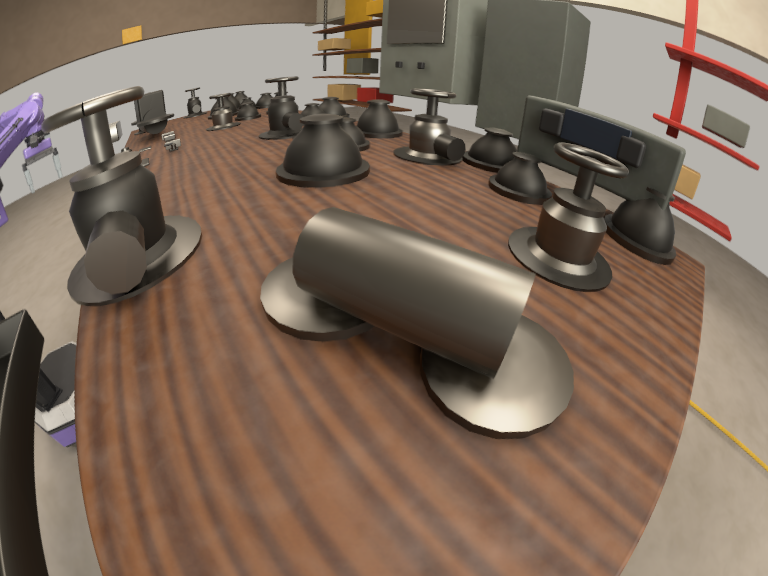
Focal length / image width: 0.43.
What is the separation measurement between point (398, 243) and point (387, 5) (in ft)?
13.60

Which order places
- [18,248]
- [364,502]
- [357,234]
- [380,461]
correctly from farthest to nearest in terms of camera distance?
[18,248] → [357,234] → [380,461] → [364,502]

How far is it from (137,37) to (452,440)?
27.816 ft

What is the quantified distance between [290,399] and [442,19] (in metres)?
3.57

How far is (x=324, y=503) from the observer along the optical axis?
0.922ft

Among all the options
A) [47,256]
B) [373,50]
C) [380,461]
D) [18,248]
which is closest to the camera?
[380,461]

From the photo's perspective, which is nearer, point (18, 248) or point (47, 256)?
point (47, 256)

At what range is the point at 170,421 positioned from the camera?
1.088 ft

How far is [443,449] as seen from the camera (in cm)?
33.7

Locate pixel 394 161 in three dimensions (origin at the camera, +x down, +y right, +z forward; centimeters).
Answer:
(-48.5, 4.0, 119.5)

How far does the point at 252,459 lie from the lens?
1.023 feet

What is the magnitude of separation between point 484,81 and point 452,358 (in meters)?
3.24

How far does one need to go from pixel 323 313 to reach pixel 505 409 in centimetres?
28.2

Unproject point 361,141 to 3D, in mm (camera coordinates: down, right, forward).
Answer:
(-626, -96, 1306)

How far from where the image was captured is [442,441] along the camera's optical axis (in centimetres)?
34.5

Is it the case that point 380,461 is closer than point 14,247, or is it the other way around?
point 380,461

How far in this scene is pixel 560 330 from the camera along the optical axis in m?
0.50

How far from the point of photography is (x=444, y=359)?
0.41m

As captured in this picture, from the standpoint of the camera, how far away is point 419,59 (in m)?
2.97

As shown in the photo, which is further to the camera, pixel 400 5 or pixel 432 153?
pixel 400 5

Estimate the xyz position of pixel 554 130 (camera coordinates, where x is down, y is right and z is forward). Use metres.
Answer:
(-0.489, 0.529, 0.844)

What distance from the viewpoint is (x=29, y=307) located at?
1.55m

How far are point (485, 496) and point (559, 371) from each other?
0.659ft
